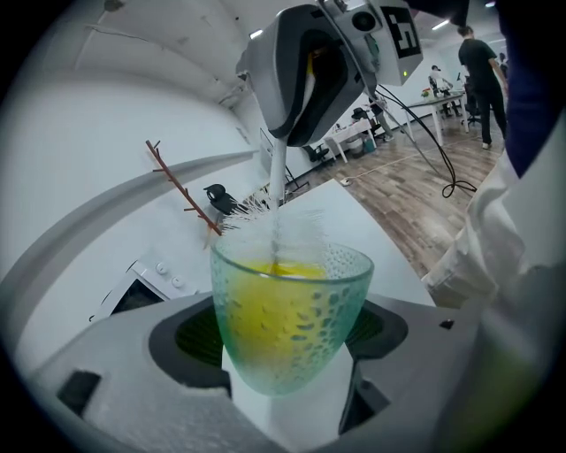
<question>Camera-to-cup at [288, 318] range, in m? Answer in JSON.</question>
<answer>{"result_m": 0.04}</answer>
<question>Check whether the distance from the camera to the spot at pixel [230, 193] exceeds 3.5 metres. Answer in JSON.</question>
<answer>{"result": false}</answer>
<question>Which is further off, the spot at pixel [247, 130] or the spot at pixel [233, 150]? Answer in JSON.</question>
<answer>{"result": "spot at pixel [247, 130]"}</answer>
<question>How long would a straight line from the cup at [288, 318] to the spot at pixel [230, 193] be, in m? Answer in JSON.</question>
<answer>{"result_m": 1.90}</answer>
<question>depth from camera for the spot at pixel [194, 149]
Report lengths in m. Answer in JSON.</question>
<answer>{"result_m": 1.21}</answer>
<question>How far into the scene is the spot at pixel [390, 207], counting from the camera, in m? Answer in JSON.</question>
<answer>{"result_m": 1.17}</answer>
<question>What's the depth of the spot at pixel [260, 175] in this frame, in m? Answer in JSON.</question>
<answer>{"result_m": 3.06}</answer>
